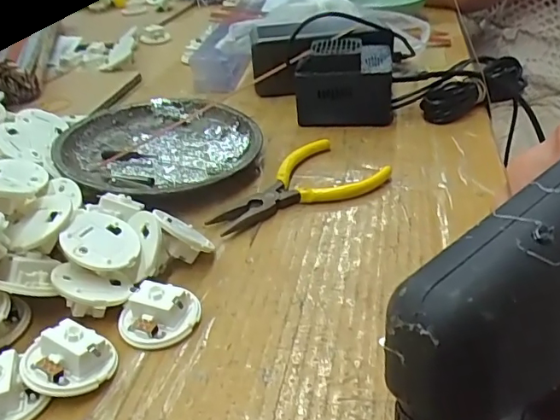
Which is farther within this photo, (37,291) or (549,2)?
(549,2)

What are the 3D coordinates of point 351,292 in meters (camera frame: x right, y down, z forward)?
(0.036, 0.042, 0.261)

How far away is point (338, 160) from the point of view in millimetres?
374

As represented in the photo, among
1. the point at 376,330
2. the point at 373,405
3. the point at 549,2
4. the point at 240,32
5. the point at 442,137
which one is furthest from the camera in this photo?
the point at 549,2

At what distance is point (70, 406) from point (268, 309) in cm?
9.6

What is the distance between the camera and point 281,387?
0.22 meters

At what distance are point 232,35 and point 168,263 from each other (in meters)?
0.27

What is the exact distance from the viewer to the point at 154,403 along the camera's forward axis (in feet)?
0.69

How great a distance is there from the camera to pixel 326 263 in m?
0.28

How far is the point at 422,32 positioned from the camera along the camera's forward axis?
0.56m

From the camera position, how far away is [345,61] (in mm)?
397

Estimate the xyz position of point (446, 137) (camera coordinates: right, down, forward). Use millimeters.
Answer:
(130, -56, 401)

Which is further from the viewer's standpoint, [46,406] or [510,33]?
[510,33]

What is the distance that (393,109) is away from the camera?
1.398 feet

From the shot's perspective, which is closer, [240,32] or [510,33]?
[240,32]

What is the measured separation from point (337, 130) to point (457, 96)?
10.2cm

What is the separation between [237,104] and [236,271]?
23.3cm

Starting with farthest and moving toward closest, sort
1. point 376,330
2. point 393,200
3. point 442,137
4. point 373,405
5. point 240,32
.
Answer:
point 240,32 > point 442,137 > point 393,200 > point 376,330 > point 373,405

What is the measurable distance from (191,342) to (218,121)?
222 millimetres

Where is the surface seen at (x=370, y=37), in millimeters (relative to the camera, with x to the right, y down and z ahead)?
(77, -148, 439)

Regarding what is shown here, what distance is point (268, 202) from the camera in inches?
12.55

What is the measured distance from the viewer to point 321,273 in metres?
0.27

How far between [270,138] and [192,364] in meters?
0.22
